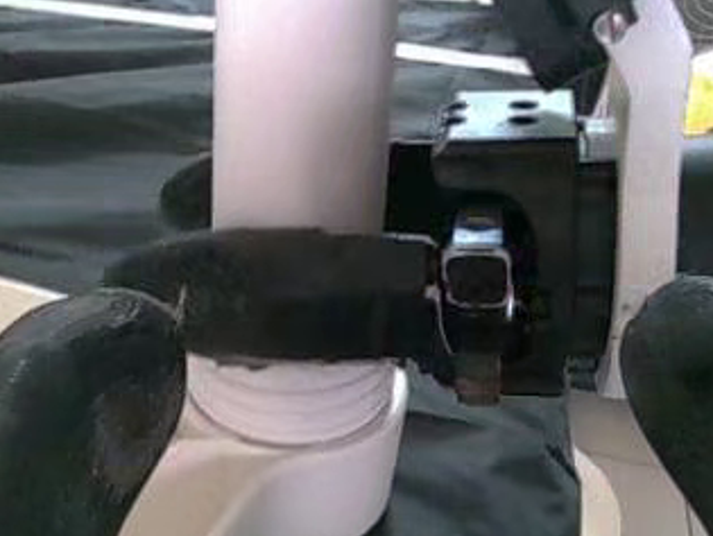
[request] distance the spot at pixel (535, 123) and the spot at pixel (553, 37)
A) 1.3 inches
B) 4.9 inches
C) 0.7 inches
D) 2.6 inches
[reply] C)
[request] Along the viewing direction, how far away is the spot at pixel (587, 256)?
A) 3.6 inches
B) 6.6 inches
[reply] B)
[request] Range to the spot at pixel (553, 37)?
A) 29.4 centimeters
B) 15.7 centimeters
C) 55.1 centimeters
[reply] B)
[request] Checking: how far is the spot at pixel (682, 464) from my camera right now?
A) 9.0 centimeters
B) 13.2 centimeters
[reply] A)
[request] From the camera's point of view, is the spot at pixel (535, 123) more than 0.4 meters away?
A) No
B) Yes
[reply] A)
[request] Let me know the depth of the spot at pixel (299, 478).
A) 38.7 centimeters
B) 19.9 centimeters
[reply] B)
